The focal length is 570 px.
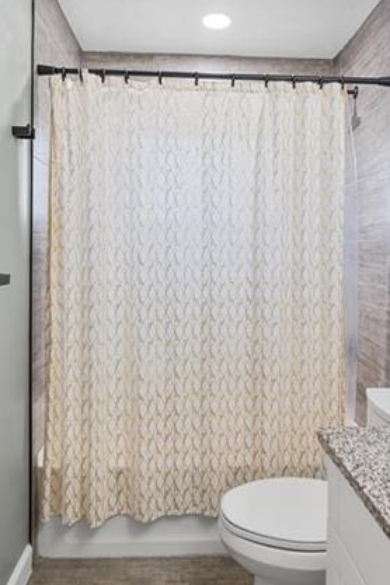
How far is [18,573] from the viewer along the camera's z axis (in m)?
2.19

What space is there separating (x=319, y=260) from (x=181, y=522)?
1.23 metres

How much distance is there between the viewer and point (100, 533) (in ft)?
8.13

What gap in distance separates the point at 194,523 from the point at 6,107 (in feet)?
5.96

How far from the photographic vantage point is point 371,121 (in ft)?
8.43

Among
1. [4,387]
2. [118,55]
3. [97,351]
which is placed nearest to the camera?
[4,387]

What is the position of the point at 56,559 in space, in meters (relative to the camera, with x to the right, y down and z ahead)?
(-0.56, 1.07, 2.47)

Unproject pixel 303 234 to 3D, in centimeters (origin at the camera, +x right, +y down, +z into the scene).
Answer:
(45, -24, 233)

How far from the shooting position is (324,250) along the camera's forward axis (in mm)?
2349

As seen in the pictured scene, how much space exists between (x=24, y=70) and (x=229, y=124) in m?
0.82

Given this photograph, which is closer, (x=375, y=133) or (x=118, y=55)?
(x=375, y=133)

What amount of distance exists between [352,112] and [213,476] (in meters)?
1.75

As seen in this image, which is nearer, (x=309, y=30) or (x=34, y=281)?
(x=34, y=281)

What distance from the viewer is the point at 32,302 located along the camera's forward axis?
226 centimetres

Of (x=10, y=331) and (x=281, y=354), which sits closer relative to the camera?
(x=10, y=331)

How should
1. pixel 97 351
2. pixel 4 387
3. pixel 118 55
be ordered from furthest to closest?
pixel 118 55 > pixel 97 351 > pixel 4 387

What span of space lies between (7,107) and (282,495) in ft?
5.30

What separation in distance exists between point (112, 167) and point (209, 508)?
146cm

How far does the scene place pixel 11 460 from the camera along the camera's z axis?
207 centimetres

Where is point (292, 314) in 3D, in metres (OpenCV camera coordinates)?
(0.40, 0.09, 2.37)

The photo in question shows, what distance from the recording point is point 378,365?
2.52 m

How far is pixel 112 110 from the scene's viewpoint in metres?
2.22

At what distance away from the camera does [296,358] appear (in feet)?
7.88
